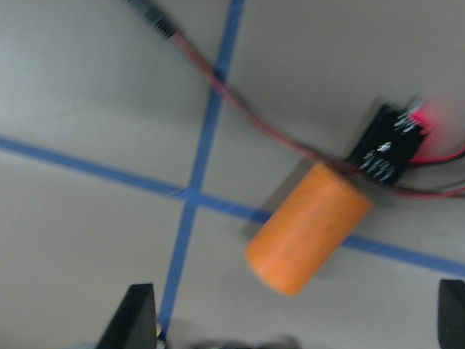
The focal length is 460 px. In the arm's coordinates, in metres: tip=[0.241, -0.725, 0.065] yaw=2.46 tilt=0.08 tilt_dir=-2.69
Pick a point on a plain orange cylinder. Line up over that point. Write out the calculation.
Plain orange cylinder: at (324, 208)
Where the gripper would land: (269, 198)
Gap right in the picture ≈ 0.029 m
Gap up in the picture ≈ 0.003 m
Picture right, in the arm's axes = (cos(yaw), sin(yaw)) = (cos(2.46), sin(2.46)) = (-0.777, 0.630)
Picture up, in the arm's axes = (-sin(yaw), cos(yaw)) = (-0.630, -0.777)
Move = gap right * picture right + gap up * picture up = 0.029 * (-0.777, 0.630) + 0.003 * (-0.630, -0.777) = (-0.024, 0.016) m
Goal = tip + move = (0.241, -0.725) + (-0.024, 0.016) = (0.217, -0.709) m
Distance to move = sqrt((-0.024)^2 + 0.016^2) = 0.029 m
Lined up to begin with (within 0.02 m)? 0.029 >= 0.02, so no
